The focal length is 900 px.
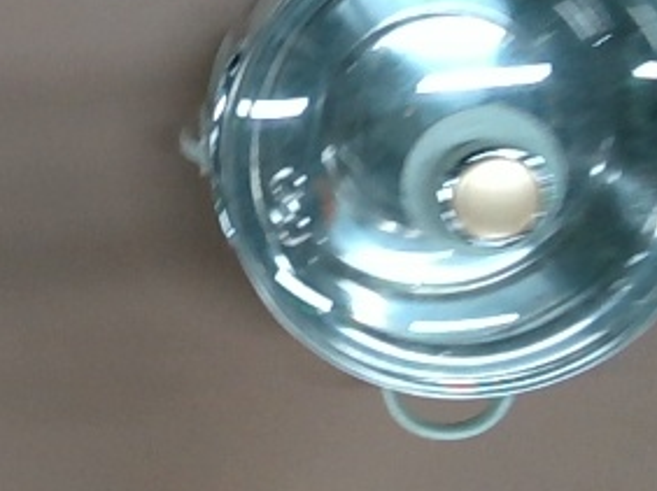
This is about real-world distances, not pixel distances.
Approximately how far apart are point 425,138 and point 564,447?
322mm

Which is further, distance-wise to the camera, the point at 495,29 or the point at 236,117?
the point at 495,29

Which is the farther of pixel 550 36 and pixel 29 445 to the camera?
pixel 29 445

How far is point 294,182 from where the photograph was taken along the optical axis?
1.546 ft

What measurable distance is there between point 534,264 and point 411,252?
0.213 feet

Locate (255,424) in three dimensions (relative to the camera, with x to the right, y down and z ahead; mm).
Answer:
(-52, 124, 633)

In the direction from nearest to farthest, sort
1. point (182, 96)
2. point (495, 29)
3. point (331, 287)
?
point (331, 287), point (495, 29), point (182, 96)

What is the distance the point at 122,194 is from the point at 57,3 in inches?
5.00

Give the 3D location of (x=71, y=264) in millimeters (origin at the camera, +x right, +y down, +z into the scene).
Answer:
(-171, 12, 587)

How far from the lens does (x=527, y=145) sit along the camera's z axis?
407 mm

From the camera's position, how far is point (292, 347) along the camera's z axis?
0.61m

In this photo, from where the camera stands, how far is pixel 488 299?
497mm

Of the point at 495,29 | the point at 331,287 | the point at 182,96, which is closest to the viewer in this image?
the point at 331,287

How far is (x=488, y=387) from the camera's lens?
1.588ft

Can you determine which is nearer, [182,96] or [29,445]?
[182,96]

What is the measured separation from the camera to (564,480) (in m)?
0.66

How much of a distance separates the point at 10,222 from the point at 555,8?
14.10 inches

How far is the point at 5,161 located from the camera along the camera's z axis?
0.56 m

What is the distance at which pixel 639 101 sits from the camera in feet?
1.54

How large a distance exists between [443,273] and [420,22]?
0.467ft

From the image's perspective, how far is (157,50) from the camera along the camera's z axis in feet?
1.78

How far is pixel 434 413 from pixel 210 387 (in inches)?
6.09

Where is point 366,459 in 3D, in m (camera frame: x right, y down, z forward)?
(0.025, 0.149, 0.645)
